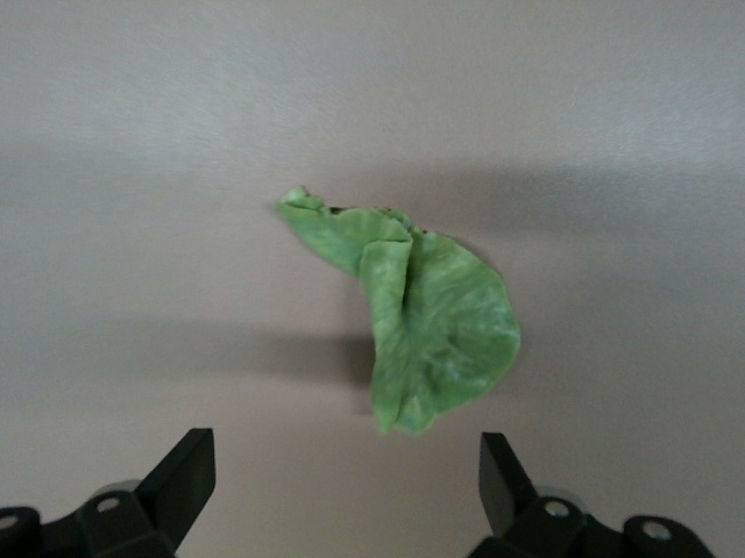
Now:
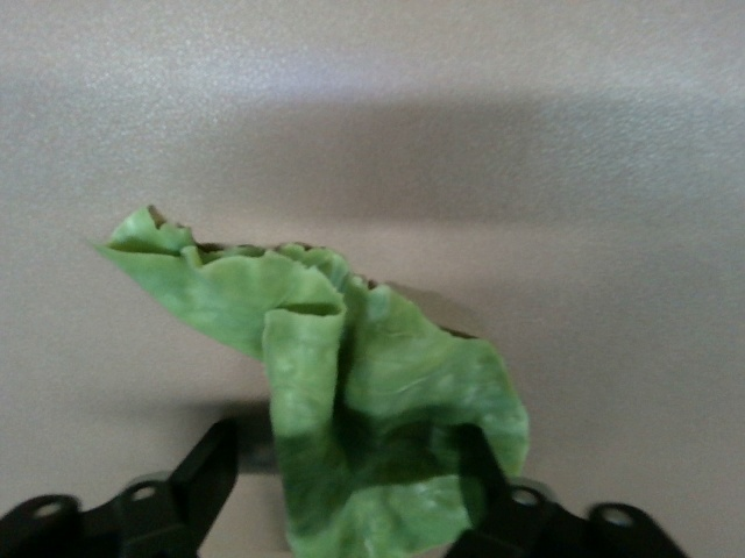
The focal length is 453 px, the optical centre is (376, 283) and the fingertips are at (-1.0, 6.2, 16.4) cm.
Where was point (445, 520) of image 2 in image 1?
[464, 388]
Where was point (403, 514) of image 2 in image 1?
[438, 382]
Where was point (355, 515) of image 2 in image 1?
[410, 379]
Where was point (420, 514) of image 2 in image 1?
[449, 382]
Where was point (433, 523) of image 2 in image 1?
[457, 390]
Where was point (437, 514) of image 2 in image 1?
[459, 383]
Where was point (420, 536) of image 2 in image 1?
[448, 398]
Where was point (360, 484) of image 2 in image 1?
[414, 357]
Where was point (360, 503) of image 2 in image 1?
[413, 372]
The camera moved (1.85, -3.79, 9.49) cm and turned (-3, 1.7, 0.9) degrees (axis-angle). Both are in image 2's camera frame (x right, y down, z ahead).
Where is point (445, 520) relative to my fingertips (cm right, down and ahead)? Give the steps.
Same point in image 1: (464, 388)
Lens distortion: small
With the camera's turn undone = (464, 388) rotated by (3, -1.7, -0.9) degrees = (451, 362)
Disparity in y = 362 - 520 = -158 px
Pixels from centre = 362 - 283 = 79 px
Depth = (focal length · move down - pixels from centre · move ahead) / disparity = (453 · (-3.79) - 79 · 9.49) / (-158) = (-1716.87 - 749.71) / (-158) = -2466.58 / (-158) = 15.6 cm
Right of the camera = (x - centre x) · depth / focal length = (445 - 376) · 15.6 / 453 = 2.4 cm
Down from the camera = (y - centre y) · depth / focal length = (520 - 283) · 15.6 / 453 = 8.2 cm
From the fingertips = (right, down, depth) - fingertips = (2.4, 8.2, 15.6) - (-1.0, 6.2, 16.4) = (3.4, 2.0, -0.8) cm
Would the fingertips close on that exact spot? no
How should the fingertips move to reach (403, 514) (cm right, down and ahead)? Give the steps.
Same point in image 1: (438, 382)
Lens distortion: small
With the camera's turn undone = (438, 382) rotated by (3, -1.7, -0.9) degrees = (425, 356)
Disparity in y = 356 - 514 = -158 px
Pixels from centre = 356 - 283 = 73 px
Depth = (focal length · move down - pixels from centre · move ahead) / disparity = (453 · (-3.79) - 73 · 9.49) / (-158) = (-1716.87 - 692.77) / (-158) = -2409.64 / (-158) = 15.3 cm
Right of the camera = (x - centre x) · depth / focal length = (403 - 376) · 15.3 / 453 = 0.9 cm
Down from the camera = (y - centre y) · depth / focal length = (514 - 283) · 15.3 / 453 = 7.8 cm
From the fingertips = (right, down, depth) - fingertips = (0.9, 7.8, 15.3) - (-1.0, 6.2, 16.4) = (1.9, 1.6, -1.1) cm
Would the fingertips close on that exact spot? maybe
